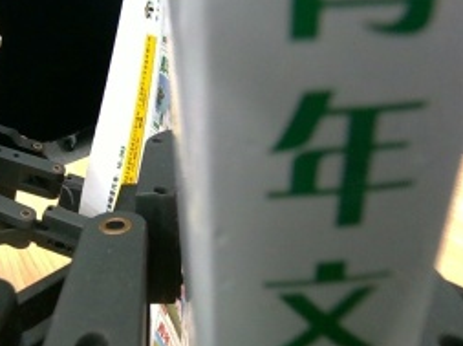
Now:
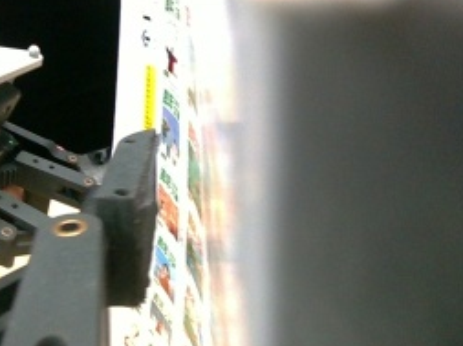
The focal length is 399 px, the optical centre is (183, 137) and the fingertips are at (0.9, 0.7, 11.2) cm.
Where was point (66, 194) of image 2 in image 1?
[33, 183]
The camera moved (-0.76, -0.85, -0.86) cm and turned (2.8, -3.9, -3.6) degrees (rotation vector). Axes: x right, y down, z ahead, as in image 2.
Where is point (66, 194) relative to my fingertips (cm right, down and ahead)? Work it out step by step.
Same point in image 1: (33, 183)
Lens distortion: too large to triangulate
Depth: about 24.0 cm
Right of the camera = (x - centre x) * depth / focal length = (66 - 183) * 24.0 / 399 = -7.0 cm
Down from the camera = (y - centre y) * depth / focal length = (194 - 137) * 24.0 / 399 = 3.4 cm
Offset = (right, down, depth) - fingertips = (-7.0, 3.4, 24.0) - (0.9, 0.7, 11.2) = (-7.9, 2.7, 12.8) cm
Would the fingertips close on that exact spot? no
